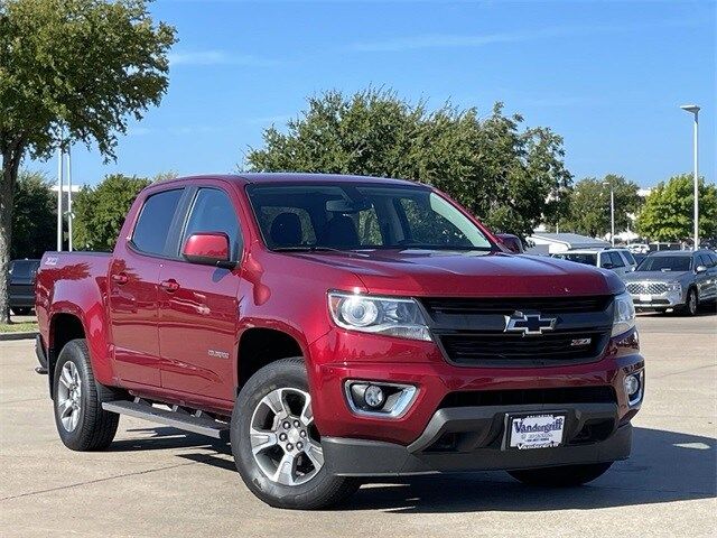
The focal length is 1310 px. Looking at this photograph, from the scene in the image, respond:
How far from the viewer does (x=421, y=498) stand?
7.56 m

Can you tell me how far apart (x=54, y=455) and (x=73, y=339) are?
1064 millimetres

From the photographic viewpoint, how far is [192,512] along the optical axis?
719cm

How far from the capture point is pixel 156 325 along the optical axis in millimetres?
8398

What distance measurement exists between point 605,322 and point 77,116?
76.9ft

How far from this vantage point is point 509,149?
63094mm

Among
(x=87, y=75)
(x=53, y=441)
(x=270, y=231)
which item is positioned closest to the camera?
(x=270, y=231)

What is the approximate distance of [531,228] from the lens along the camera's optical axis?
2518 inches

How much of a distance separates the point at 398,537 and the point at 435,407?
662 millimetres

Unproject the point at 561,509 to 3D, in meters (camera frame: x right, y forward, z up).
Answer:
(1.12, 7.21, -1.32)

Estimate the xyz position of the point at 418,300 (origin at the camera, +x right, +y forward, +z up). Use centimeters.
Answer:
(30, 664, -16)

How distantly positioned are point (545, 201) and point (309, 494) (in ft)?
192

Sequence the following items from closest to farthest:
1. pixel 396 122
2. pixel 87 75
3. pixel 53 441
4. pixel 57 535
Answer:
pixel 57 535 < pixel 53 441 < pixel 87 75 < pixel 396 122

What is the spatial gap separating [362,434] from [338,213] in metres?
1.96

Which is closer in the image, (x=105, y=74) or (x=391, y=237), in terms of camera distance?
(x=391, y=237)

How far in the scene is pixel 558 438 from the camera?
685 centimetres

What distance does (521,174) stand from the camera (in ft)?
201

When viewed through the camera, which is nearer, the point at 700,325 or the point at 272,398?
the point at 272,398

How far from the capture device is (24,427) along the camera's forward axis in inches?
433

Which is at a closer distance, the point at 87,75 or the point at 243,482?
the point at 243,482

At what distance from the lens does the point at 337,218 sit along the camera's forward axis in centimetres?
813

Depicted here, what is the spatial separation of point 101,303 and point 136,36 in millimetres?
20078

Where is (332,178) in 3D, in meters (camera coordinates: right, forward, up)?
(-0.17, 8.55, 0.59)
